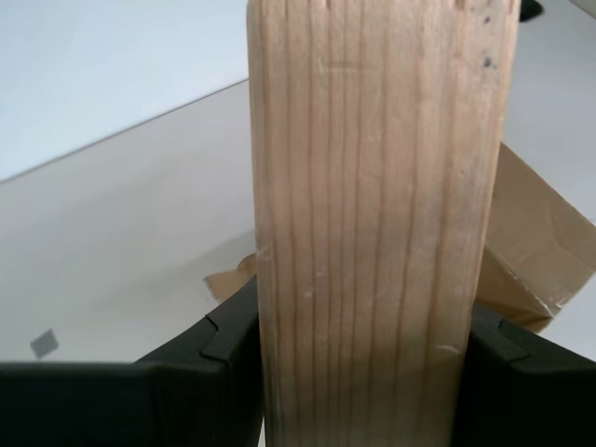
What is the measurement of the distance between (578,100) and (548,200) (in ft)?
1.445

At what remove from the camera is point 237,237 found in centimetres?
47.6

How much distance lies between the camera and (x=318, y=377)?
6.5 centimetres

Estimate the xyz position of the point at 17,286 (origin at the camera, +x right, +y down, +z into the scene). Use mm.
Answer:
(-341, 68, 428)

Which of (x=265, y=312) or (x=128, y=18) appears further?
(x=128, y=18)

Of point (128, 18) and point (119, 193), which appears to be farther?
point (119, 193)

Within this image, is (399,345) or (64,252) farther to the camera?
(64,252)

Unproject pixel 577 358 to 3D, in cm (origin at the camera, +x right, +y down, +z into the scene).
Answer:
(4.4, 2.1, 5.9)

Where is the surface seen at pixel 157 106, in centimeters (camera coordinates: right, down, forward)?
(-22.3, -18.5, 55.0)

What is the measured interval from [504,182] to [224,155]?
364 millimetres

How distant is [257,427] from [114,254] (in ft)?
1.449

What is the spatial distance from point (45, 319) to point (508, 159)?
527mm

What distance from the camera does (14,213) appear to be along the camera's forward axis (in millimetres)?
471

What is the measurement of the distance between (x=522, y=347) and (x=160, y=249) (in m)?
0.457

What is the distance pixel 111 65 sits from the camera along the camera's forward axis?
0.461 metres

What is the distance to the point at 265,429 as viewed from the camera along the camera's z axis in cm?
7.5

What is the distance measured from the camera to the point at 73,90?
45.7 cm

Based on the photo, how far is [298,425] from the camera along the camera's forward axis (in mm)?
69

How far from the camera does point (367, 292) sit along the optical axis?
6.0 centimetres

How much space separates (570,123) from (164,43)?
25.59 inches

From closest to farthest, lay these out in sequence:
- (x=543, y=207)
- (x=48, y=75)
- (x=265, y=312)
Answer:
(x=265, y=312), (x=543, y=207), (x=48, y=75)

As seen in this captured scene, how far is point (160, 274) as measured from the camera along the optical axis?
44.8 centimetres

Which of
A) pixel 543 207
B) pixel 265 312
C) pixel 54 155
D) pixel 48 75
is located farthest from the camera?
pixel 54 155
